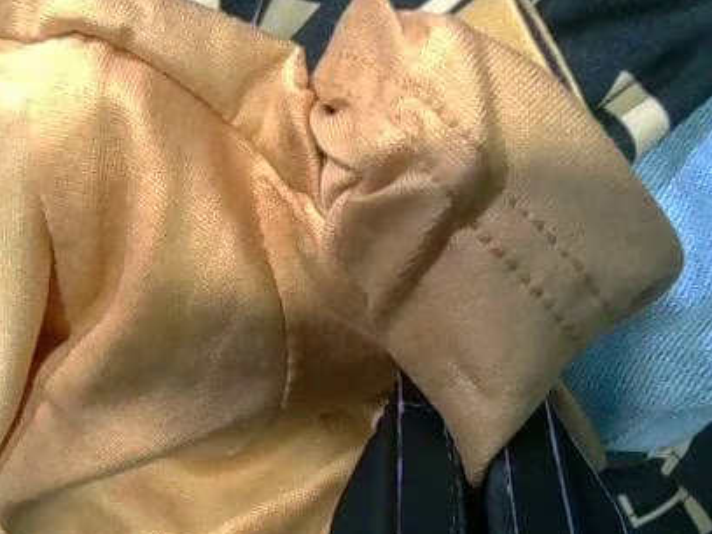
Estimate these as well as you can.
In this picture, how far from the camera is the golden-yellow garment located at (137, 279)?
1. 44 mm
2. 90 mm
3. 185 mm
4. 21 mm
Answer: 2
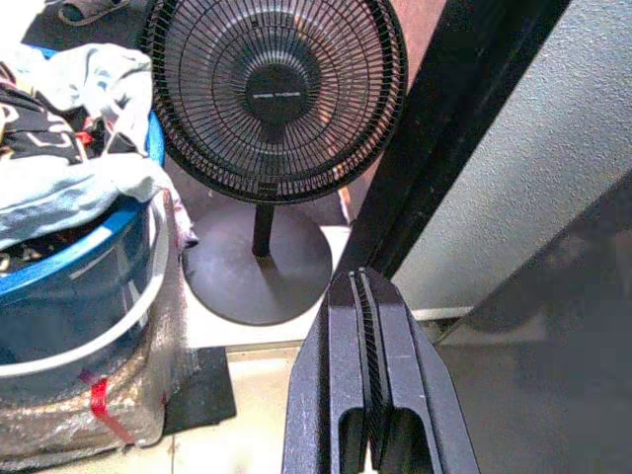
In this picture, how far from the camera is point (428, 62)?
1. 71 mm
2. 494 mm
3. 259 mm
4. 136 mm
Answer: 2
